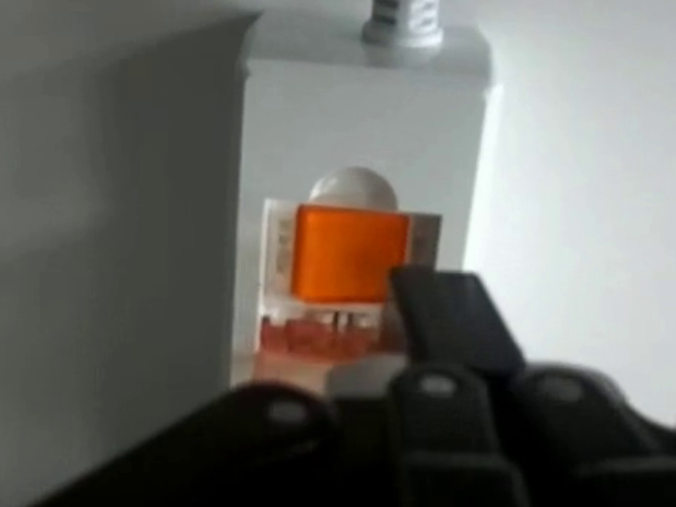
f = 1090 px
(1) How far from the camera would you say point (491, 280) is, in m?
Solution: 0.253
(2) the depth at point (546, 16), in m?
Solution: 0.226
(3) what is distance of point (98, 388) to the camera
[m]
Solution: 0.276
(4) Depth ordering question: point (349, 246) in front of point (139, 454) relative to the camera? Answer yes or no.
Solution: No.
(5) Point (139, 454) from point (491, 280), distance, in m?
Solution: 0.153
(6) So how far away from us is point (574, 197) in this picture, in m?
Solution: 0.243
